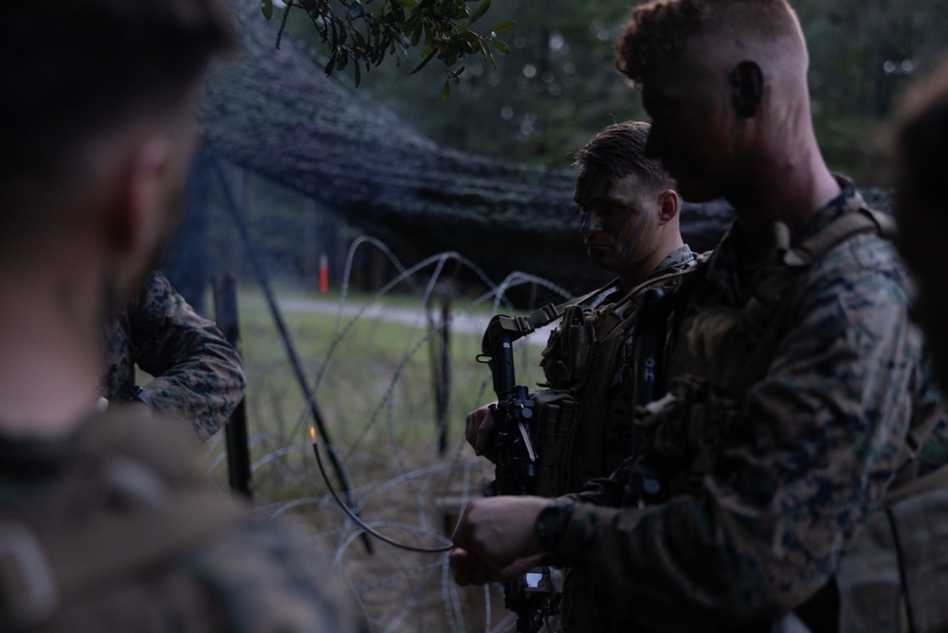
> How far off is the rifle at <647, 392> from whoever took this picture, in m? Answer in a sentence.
From the viewpoint of this photo, the rifle at <647, 392> is 1.524 metres away.
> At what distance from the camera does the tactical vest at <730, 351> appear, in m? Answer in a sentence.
From where the picture was taken, the tactical vest at <730, 351> is about 1.397 metres away.
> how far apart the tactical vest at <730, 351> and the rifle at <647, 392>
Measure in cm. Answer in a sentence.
Measured in 3D, the distance from the tactical vest at <730, 351> to the rifle at <647, 392> is 15.5 centimetres.
